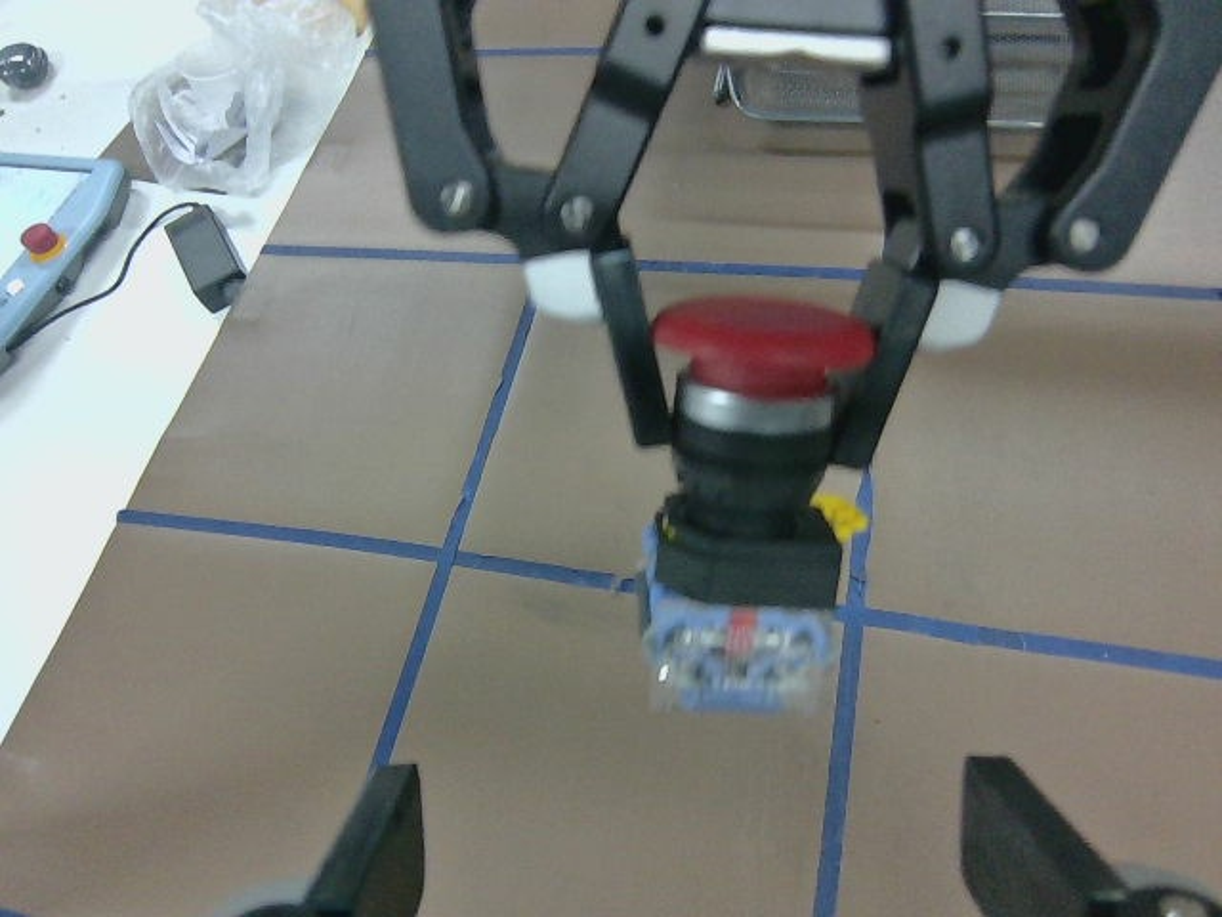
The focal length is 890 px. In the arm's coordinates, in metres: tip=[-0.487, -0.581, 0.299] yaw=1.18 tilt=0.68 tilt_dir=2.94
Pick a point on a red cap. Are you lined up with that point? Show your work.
Red cap: at (718, 333)
Where the gripper would land, going straight down: below the image
Offset right in the image ≈ 0.014 m
Offset up in the image ≈ 0.095 m
Image right, in the arm's axes = (cos(yaw), sin(yaw)) = (cos(1.18), sin(1.18)) = (0.381, 0.925)
Image up, in the arm's axes = (-sin(yaw), cos(yaw)) = (-0.925, 0.381)
Move = offset right × image right + offset up × image up = 0.014 × (0.381, 0.925) + 0.095 × (-0.925, 0.381) = (-0.083, 0.049) m
New position = tip + move = (-0.487, -0.581) + (-0.083, 0.049) = (-0.570, -0.532) m
Length of the move = √((-0.083)² + 0.049²) = 0.096 m
Lined up (within 0.02 m)? 0.096 ≥ 0.02, so no
